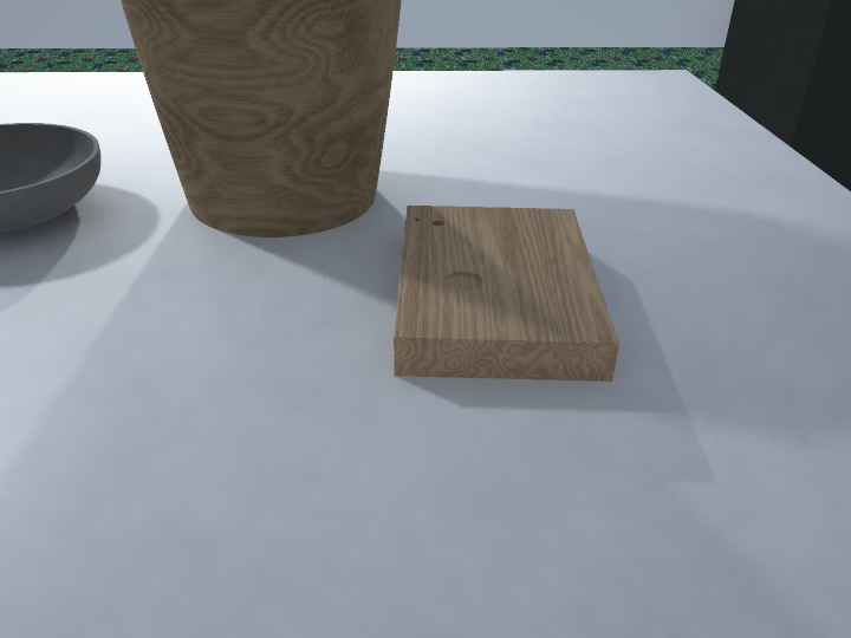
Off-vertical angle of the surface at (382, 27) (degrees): 7
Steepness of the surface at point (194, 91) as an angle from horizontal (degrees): 82
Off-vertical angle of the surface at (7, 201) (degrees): 5
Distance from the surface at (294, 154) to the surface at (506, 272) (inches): 7.5
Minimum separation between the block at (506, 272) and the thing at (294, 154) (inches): 2.0
